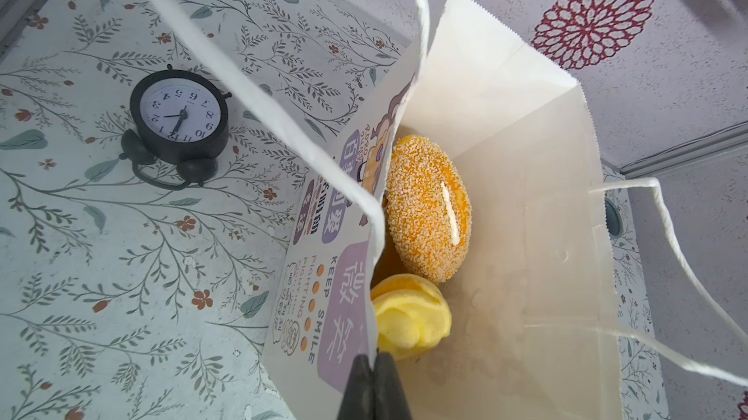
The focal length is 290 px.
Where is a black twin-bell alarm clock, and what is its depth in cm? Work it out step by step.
Location: (177, 104)
Opposite edges: (155, 186), (195, 73)
Span in the image = √((195 - 155)² + (186 - 73)²) = 120 px
Physical span ≈ 12.0 cm
Distance from the camera = focal length · physical span / span in the image = 290 · 12.0 / 120 = 29.0 cm
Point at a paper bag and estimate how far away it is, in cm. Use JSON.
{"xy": [513, 392], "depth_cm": 17.0}
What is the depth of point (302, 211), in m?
0.33
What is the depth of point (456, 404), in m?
0.20
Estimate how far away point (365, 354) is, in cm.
9.2
